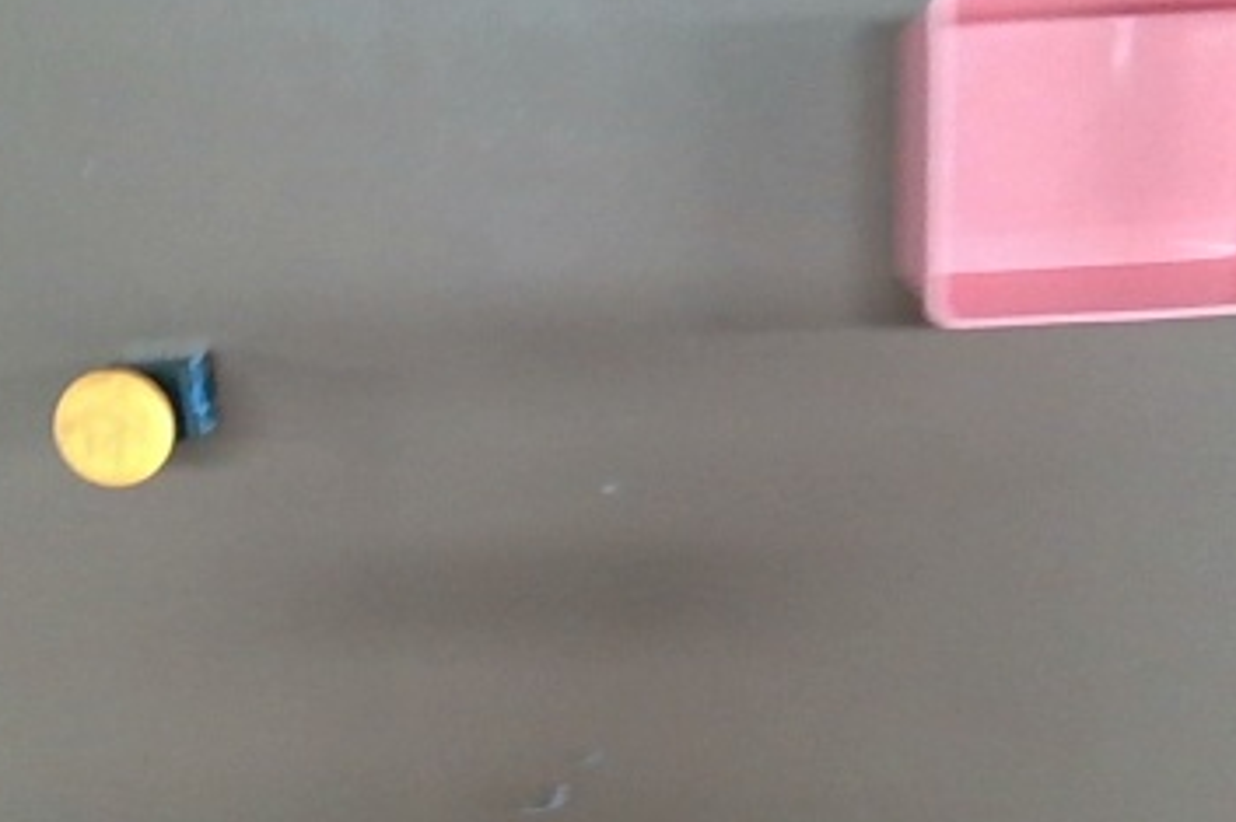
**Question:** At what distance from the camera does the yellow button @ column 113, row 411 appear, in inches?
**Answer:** The camera sees the yellow button @ column 113, row 411 at a depth of 17.5 inches.

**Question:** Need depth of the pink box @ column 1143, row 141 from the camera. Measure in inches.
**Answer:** The pink box @ column 1143, row 141 appears at a camera distance of 19.3 inches.

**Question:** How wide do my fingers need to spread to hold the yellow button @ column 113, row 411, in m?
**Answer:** A grasp on the yellow button @ column 113, row 411 requires a jaw opening of about 0.039 metres.

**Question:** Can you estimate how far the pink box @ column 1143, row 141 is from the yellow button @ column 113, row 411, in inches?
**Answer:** As the crow flies, the yellow button @ column 113, row 411 to the pink box @ column 1143, row 141 is 14.9 inches.

